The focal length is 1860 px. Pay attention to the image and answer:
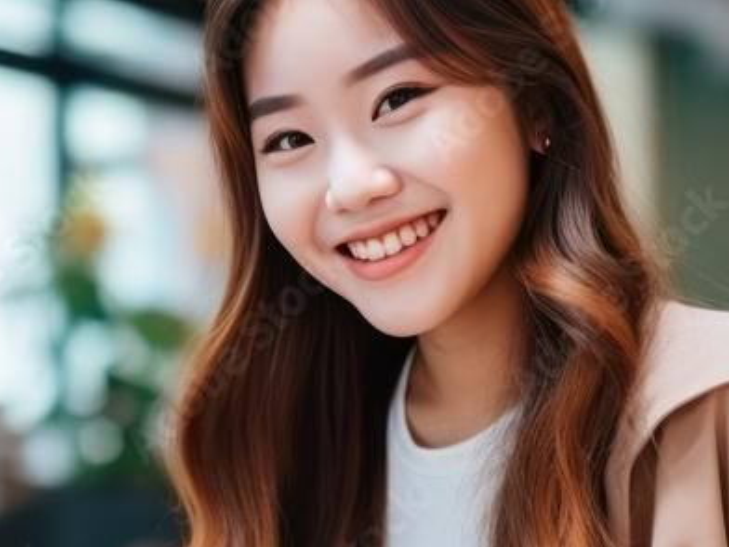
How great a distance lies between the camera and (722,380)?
1285 mm

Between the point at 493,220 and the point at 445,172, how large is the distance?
7cm

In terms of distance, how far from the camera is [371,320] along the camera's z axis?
143 centimetres

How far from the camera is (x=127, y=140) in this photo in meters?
7.82

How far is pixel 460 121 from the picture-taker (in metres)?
1.36

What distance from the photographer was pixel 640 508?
4.35ft

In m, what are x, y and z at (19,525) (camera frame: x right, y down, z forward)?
(-0.87, 0.63, 4.68)

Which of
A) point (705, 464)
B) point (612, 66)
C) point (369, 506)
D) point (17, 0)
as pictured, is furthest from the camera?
point (612, 66)

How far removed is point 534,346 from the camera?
4.76ft

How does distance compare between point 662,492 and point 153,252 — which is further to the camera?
point 153,252

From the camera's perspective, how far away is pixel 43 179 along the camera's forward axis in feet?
24.1

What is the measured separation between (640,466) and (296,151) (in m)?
0.34

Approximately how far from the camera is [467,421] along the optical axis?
4.94 feet

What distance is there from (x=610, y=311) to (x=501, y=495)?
0.54 ft

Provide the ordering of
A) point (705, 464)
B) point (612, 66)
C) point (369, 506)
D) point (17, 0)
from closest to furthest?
point (705, 464)
point (369, 506)
point (17, 0)
point (612, 66)

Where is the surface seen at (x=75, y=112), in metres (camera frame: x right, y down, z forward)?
(-1.15, -0.64, 7.50)

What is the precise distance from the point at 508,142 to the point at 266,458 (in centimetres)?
34

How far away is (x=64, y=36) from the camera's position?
7.27 meters

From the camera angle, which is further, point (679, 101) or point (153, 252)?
point (679, 101)

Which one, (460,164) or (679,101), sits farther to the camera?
(679,101)

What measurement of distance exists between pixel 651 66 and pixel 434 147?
9.65m

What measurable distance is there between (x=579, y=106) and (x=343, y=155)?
0.66ft

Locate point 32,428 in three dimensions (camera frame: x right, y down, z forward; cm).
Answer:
(-115, 54, 649)
